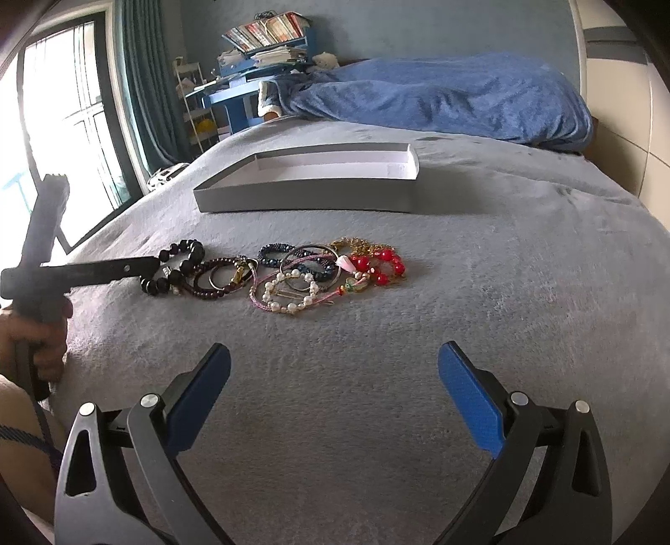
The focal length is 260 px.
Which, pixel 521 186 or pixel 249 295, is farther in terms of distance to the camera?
pixel 521 186

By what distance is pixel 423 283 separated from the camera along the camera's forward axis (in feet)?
0.584

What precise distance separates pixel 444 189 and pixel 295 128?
29.06 inches

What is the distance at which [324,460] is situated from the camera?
0.095 metres

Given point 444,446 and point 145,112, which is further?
point 145,112

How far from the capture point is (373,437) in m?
0.102

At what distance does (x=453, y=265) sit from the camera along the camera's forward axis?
18.9cm

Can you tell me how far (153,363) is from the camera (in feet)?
0.470

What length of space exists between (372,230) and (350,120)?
0.852 m

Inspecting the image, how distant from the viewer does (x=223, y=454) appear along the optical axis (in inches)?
3.82

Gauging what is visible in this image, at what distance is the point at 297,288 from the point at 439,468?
0.487 feet

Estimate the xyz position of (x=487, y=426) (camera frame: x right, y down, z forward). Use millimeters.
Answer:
(48, 47, 59)

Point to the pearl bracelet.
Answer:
(289, 293)

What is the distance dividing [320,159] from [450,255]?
0.316 meters

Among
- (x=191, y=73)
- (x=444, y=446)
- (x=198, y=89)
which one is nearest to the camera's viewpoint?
(x=444, y=446)

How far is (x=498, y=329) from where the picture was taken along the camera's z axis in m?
0.137

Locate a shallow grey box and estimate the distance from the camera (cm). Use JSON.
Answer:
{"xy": [306, 193], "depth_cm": 27.3}

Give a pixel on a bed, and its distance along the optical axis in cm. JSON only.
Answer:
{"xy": [482, 259], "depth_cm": 19.0}

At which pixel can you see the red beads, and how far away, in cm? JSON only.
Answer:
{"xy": [376, 263], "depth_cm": 19.6}

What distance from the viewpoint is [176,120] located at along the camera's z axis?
61.33 inches

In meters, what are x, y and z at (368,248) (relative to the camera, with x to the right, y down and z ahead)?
(0.031, -0.022, 0.216)
